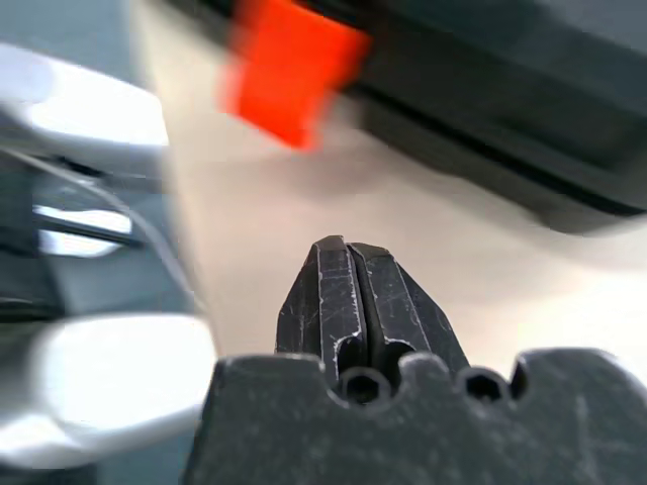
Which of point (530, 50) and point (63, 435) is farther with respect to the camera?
point (63, 435)

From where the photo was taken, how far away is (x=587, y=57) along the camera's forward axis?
0.086 metres

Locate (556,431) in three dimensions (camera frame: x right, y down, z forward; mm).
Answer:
(27, 21, 45)

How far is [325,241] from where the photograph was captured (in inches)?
3.50

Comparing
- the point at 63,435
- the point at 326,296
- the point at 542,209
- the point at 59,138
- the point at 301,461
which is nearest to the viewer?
the point at 301,461

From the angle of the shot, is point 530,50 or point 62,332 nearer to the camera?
point 530,50

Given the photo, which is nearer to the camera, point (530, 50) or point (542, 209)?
point (530, 50)

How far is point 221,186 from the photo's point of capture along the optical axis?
0.151 metres

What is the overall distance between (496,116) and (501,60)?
0.014 meters

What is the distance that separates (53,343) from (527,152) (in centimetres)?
28.9

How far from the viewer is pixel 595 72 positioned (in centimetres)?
8.6

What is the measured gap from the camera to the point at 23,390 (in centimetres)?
24.1

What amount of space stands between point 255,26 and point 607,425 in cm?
11.0

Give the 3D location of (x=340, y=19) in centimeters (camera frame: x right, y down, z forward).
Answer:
(0.5, -5.6, 10.1)

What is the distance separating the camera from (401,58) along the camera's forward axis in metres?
0.101

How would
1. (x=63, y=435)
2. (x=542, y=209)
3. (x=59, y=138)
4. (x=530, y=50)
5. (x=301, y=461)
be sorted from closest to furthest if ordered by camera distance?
(x=301, y=461), (x=530, y=50), (x=542, y=209), (x=63, y=435), (x=59, y=138)

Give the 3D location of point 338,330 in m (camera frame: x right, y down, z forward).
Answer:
(0.003, 0.014, 0.062)

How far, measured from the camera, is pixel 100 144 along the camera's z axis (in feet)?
1.176

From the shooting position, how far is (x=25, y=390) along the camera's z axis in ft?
0.790

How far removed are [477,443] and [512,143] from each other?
8.4 centimetres

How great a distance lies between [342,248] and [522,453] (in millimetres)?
50

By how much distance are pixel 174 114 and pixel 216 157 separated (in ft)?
0.096

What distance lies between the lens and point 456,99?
0.102 m
